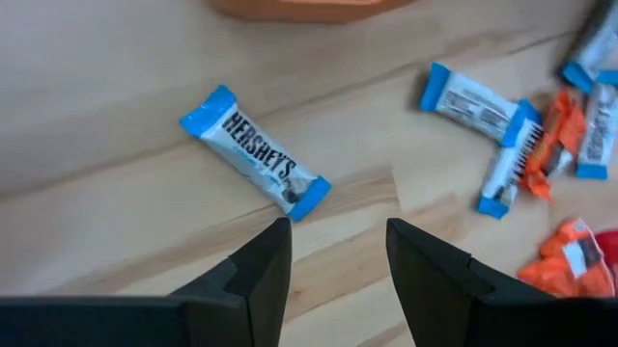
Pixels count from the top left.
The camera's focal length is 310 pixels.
1. depth check: the spot at [373, 284] vs the spot at [238, 223], which is farther
Use a full sentence.
Of the spot at [373, 284] and the spot at [238, 223], the more remote from the camera is the spot at [373, 284].
2. Please report the distance between the lens and the small oblong blue-and-white wrapped candy near [255, 152]. Use a full sentence.
The small oblong blue-and-white wrapped candy near [255, 152] lies at roughly 18.5 centimeters from the camera.
3. Please determine how far apart the spot at [201, 35] and the small oblong blue-and-white wrapped candy near [255, 152] are. Use a full sentence.
A straight line from the spot at [201, 35] to the small oblong blue-and-white wrapped candy near [255, 152] would be 7.4 centimeters long.
4. Distance between the spot at [452, 276] and the spot at [373, 284] please
Use a full sentence.
The 3D distance between the spot at [452, 276] and the spot at [373, 284] comes to 18.2 centimeters.
5. Camera distance of the spot at [103, 190]? Use a full sentence.
Seen from the camera, the spot at [103, 190] lies at a depth of 17.6 centimeters.
6. Estimate the camera's range to the spot at [201, 35]. Use a full sentence.
The spot at [201, 35] lies at roughly 17.8 centimeters from the camera.
7. the depth at the spot at [347, 270]? Use a full sentence.
The camera is separated from the spot at [347, 270] by 22.8 centimeters.
